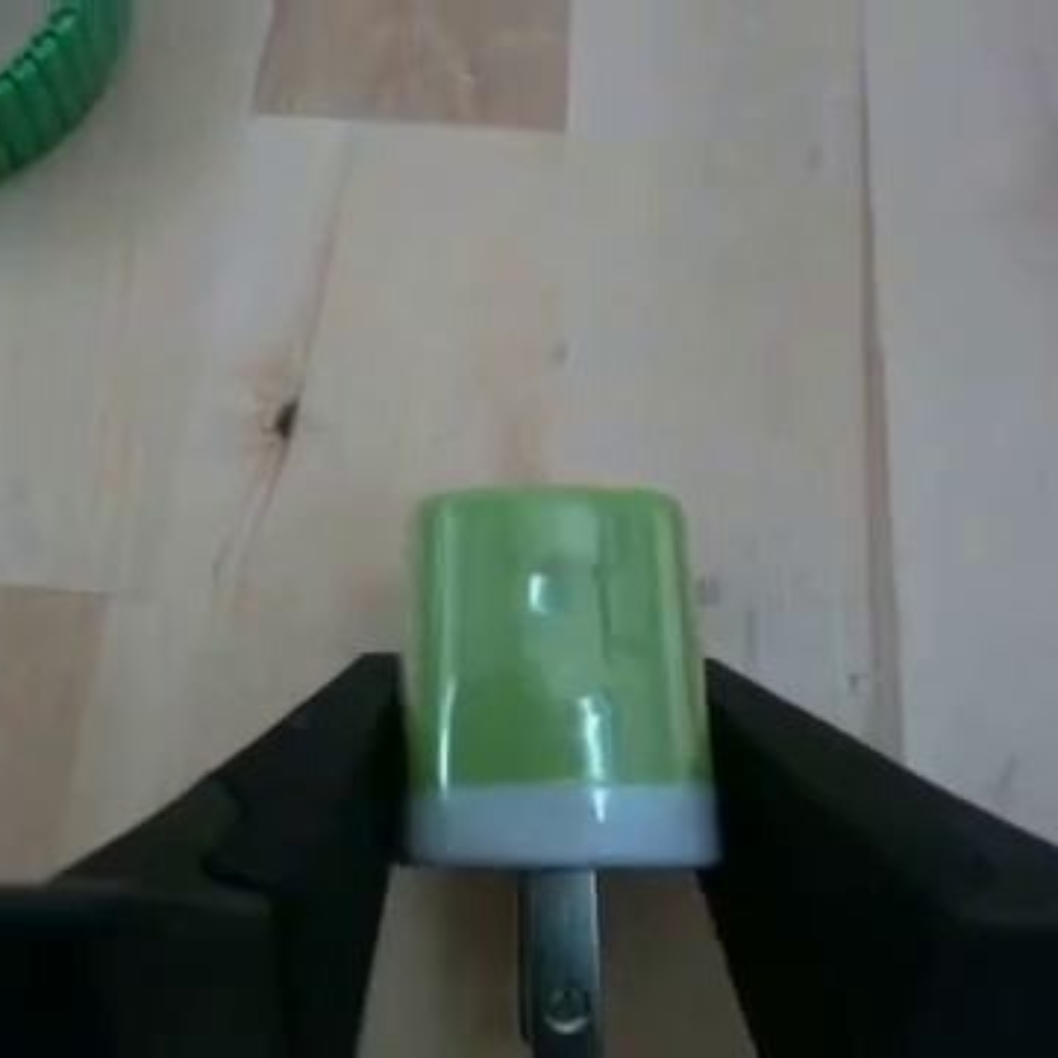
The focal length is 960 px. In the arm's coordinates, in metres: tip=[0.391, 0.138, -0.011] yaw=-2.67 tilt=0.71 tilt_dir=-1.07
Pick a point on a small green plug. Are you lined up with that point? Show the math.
Small green plug: at (551, 662)
Going straight down, the gripper lands at: (541, 696)
Offset right in the image: about -0.001 m
Offset up in the image: about -0.002 m
Image right, in the arm's axes = (cos(yaw), sin(yaw)) = (cos(-2.67), sin(-2.67)) = (-0.891, -0.454)
Image up, in the arm's axes = (-sin(yaw), cos(yaw)) = (0.454, -0.891)
Move = offset right * image right + offset up * image up = -0.001 * (-0.891, -0.454) + (-0.002) * (0.454, -0.891) = (0.000, 0.002) m
New position = tip + move = (0.391, 0.138) + (0.000, 0.002) = (0.391, 0.140) m
Length of the move = sqrt(0.000^2 + 0.002^2) = 0.002 m
Lined up (within 0.02 m)? 0.002 < 0.02, so yes
